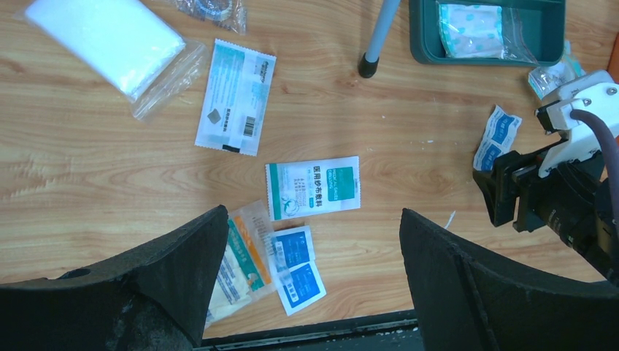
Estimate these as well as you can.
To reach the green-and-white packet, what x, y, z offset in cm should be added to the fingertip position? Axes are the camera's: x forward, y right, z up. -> (19.0, -0.1, 0.8)
